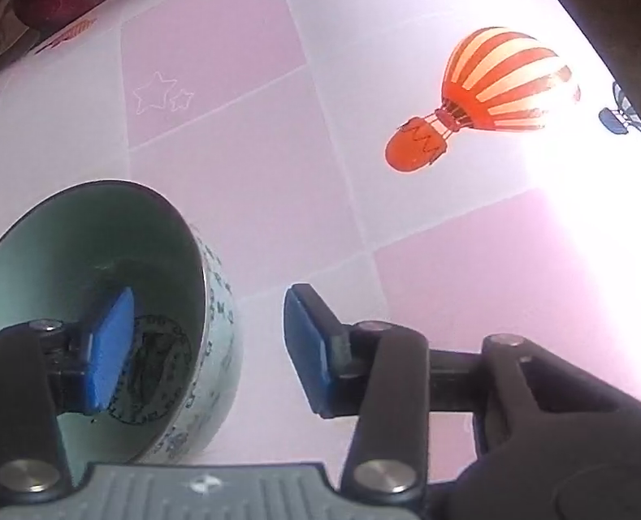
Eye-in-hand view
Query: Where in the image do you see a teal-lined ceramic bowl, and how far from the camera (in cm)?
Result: <49, 261>, 17.5 cm
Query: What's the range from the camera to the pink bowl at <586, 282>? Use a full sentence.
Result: The camera can't see the pink bowl from here.
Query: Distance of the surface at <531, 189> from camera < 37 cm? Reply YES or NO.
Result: YES
